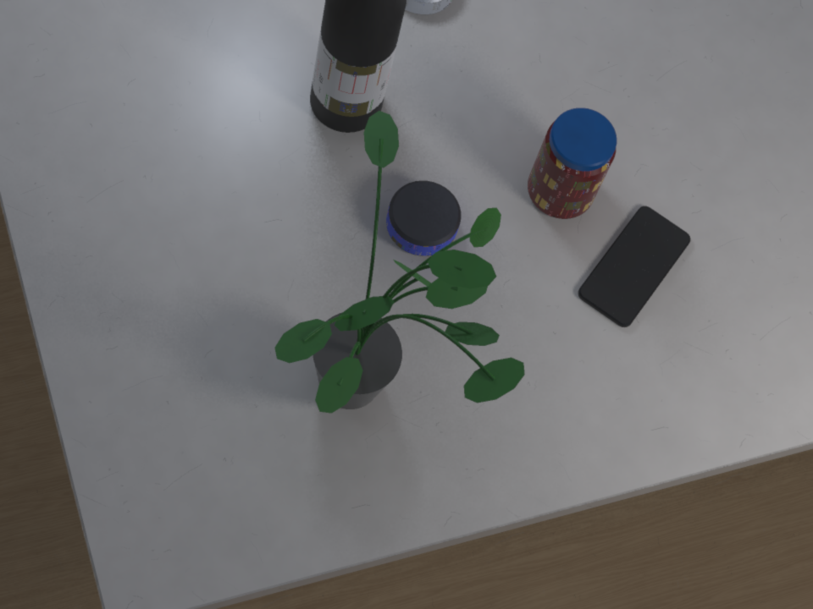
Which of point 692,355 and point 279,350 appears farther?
point 692,355

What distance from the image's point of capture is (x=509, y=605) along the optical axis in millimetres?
2688

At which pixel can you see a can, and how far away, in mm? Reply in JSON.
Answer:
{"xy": [423, 217], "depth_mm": 2188}

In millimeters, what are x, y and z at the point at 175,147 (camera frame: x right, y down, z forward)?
(-271, -185, 2222)

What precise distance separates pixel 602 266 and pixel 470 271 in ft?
1.494

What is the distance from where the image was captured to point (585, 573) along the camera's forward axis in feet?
8.927

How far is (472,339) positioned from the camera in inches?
73.52

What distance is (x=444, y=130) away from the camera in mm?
2277

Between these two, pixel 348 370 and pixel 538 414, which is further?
pixel 538 414

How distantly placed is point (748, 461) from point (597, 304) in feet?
0.818

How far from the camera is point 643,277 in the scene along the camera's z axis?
7.294 ft

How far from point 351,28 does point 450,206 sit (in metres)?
0.263

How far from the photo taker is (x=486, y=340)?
1861mm

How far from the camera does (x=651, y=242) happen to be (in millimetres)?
2243

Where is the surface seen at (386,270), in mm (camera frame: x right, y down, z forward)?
(-23, -40, 2194)

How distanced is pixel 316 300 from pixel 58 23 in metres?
0.469

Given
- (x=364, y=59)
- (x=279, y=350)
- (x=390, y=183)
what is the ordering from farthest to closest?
(x=390, y=183), (x=364, y=59), (x=279, y=350)

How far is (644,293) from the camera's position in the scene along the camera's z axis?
2.216 m
